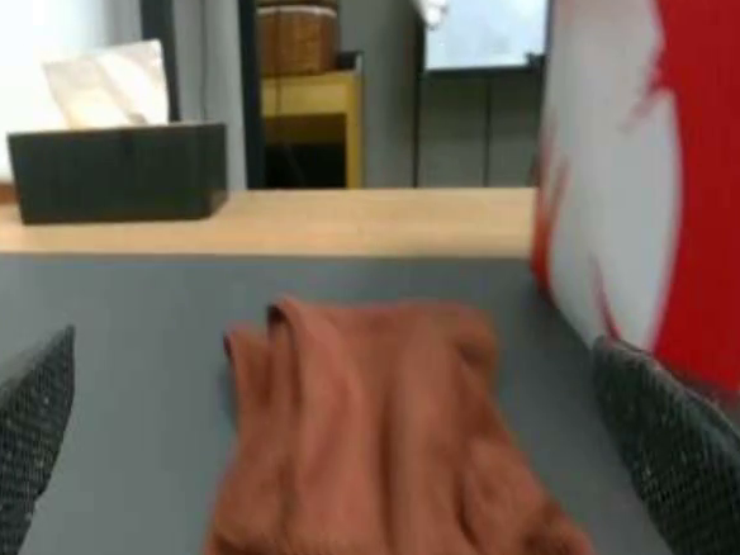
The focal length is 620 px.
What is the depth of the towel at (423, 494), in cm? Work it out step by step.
True size: about 12.5 cm
Edges: (217, 491), (554, 497)
Apparent size = sqrt((554 - 217)^2 + (497 - 491)^2) = 337 px
Distance from the camera = focal length * true size / apparent size = 620 * 12.5 / 337 = 23.0 cm
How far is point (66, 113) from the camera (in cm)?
70.5
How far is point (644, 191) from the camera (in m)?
0.247
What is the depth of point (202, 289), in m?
0.489
